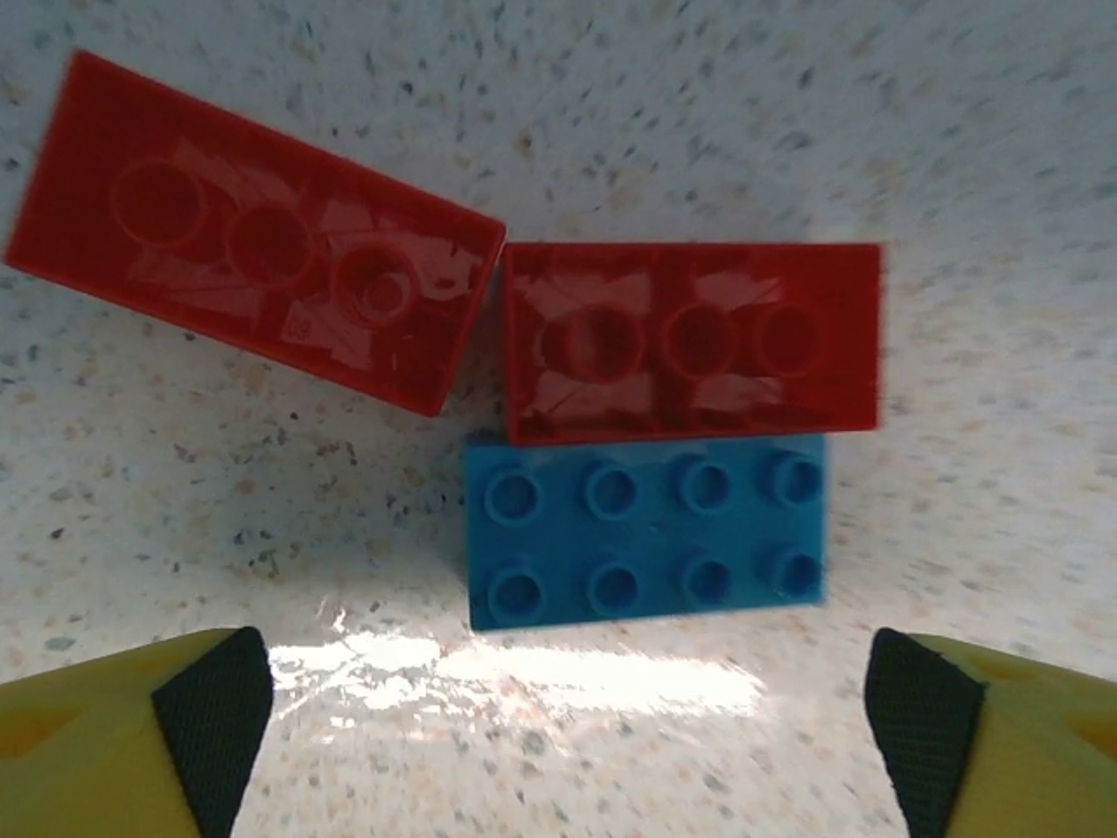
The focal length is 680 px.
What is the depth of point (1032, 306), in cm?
14.3
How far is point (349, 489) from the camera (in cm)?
12.6
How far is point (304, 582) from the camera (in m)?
0.126
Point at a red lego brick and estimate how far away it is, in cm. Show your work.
Pixel: (177, 210)
Opposite edges: (41, 156), (473, 315)
Apparent size = √((473 - 41)² + (315 - 156)²) = 460 px
Actual size ≈ 6.3 cm
Distance from the camera = focal length · actual size / apparent size = 680 · 6.3 / 460 = 9.3 cm
